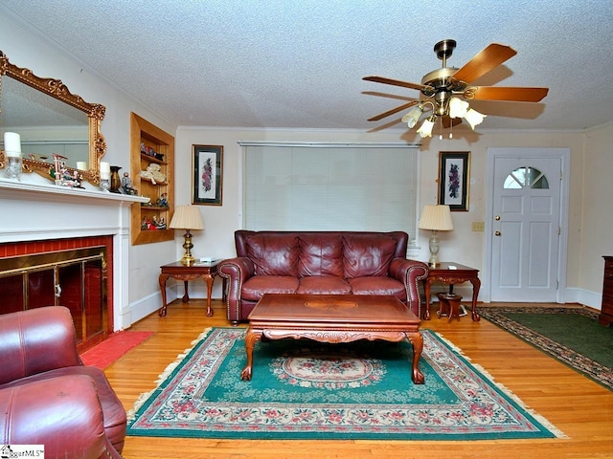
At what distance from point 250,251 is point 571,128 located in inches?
175

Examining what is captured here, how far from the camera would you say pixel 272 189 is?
4039 millimetres

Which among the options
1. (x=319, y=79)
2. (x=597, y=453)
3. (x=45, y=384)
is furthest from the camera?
(x=319, y=79)

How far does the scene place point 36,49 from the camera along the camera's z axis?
2.01 metres

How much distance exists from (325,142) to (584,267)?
12.6ft

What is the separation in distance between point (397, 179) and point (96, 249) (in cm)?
351

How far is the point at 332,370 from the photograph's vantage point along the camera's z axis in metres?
2.14

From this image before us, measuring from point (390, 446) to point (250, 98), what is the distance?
303cm

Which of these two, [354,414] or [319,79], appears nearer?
[354,414]

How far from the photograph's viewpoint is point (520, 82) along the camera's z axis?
8.53ft

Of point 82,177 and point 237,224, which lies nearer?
point 82,177

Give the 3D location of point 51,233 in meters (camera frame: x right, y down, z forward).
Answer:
(-1.82, 0.03, 2.11)

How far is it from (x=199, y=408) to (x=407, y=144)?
12.1 ft

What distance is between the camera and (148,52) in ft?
7.28

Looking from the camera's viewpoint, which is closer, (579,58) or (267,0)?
(267,0)

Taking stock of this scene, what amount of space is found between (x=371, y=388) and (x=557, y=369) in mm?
1474

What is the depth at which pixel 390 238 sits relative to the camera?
3.65 m

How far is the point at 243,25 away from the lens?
1.89m

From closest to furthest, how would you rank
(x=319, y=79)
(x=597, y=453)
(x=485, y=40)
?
(x=597, y=453), (x=485, y=40), (x=319, y=79)

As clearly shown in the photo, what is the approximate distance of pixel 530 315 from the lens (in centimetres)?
347

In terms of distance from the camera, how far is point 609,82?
2.58 metres

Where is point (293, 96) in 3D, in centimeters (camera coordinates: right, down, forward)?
(-13, -133, 295)

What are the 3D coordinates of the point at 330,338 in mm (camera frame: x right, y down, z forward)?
(159, 716, 1929)
